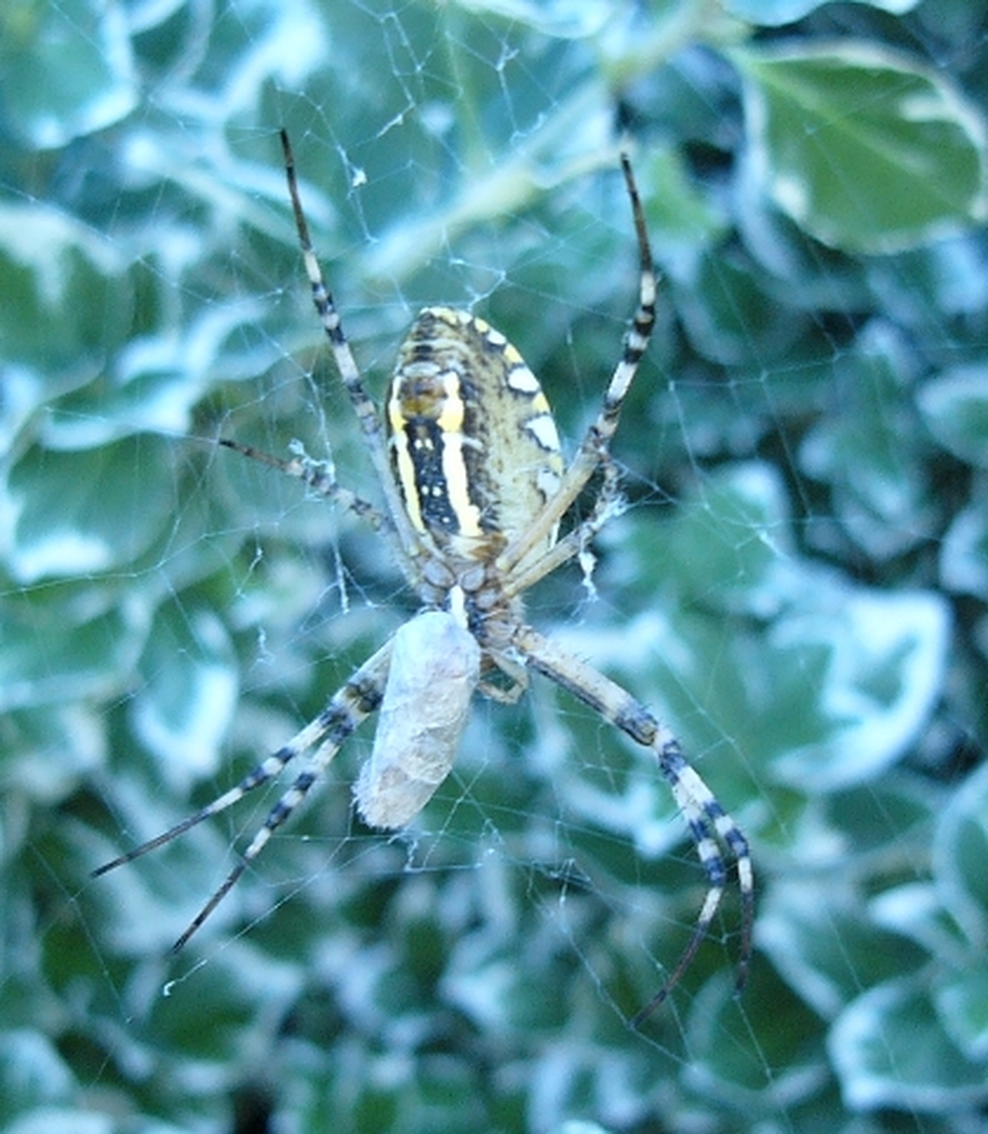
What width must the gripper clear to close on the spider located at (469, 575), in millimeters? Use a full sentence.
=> A grasp on the spider located at (469, 575) requires a jaw opening of about 34 millimeters.
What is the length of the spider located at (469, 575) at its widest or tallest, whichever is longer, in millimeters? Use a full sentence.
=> Measured along its longest side, the spider located at (469, 575) is about 55 millimeters.
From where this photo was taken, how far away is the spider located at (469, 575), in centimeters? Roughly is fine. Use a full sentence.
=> The range from the camera to the spider located at (469, 575) is 12 centimeters.
